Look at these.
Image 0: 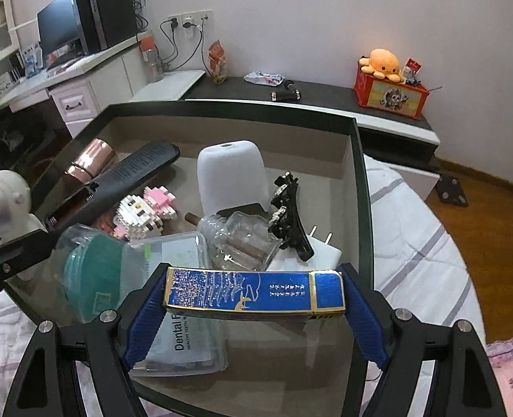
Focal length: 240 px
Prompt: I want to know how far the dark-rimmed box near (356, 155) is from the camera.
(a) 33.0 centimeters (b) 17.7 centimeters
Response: (b) 17.7 centimeters

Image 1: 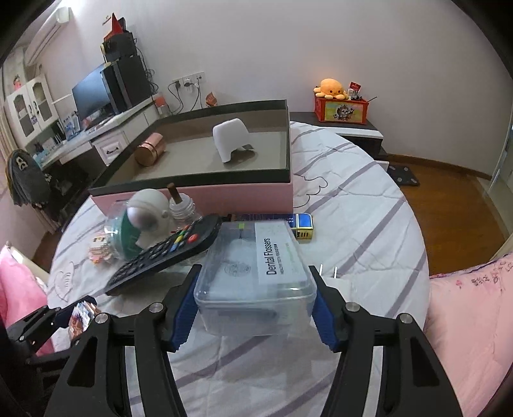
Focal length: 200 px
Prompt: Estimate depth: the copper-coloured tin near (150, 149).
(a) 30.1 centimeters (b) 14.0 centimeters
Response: (a) 30.1 centimeters

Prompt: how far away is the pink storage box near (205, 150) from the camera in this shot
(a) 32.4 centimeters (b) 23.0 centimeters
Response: (a) 32.4 centimeters

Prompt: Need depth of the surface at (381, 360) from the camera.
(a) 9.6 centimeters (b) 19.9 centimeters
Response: (a) 9.6 centimeters

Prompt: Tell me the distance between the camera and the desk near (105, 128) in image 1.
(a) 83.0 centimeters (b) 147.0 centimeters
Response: (a) 83.0 centimeters

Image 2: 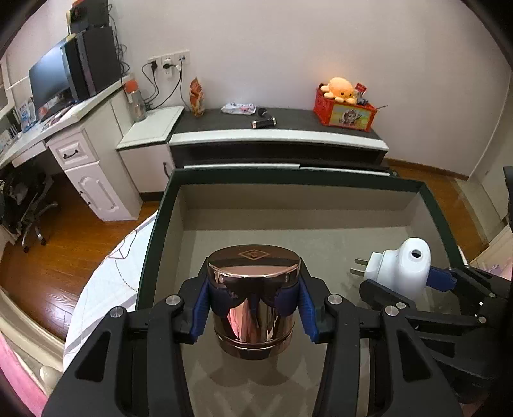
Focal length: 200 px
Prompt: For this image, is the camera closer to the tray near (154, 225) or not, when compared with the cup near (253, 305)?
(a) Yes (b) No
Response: (b) No

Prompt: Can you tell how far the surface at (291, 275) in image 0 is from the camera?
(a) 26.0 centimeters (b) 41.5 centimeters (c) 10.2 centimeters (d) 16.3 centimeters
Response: (c) 10.2 centimeters

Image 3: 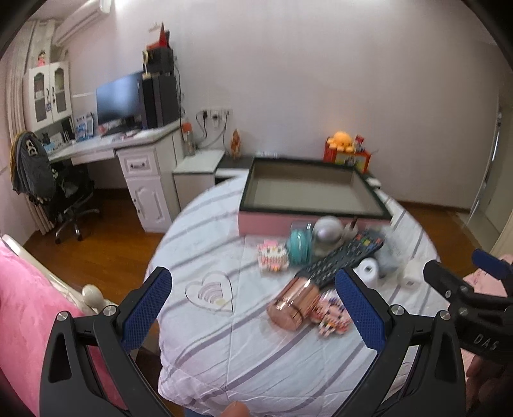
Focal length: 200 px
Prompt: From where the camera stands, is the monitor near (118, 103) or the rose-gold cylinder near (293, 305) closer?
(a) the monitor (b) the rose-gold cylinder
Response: (b) the rose-gold cylinder

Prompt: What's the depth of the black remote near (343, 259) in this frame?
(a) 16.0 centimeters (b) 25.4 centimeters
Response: (b) 25.4 centimeters

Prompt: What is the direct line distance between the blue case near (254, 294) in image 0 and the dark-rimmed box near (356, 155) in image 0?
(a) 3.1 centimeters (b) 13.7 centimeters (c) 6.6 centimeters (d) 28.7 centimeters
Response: (b) 13.7 centimeters

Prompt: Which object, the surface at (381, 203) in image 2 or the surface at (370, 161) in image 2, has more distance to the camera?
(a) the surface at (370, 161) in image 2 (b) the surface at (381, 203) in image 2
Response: (a) the surface at (370, 161) in image 2

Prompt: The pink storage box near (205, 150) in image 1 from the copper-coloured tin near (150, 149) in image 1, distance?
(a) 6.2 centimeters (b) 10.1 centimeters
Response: (b) 10.1 centimeters

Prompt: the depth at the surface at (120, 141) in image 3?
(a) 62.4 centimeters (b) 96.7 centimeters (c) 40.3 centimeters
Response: (b) 96.7 centimeters

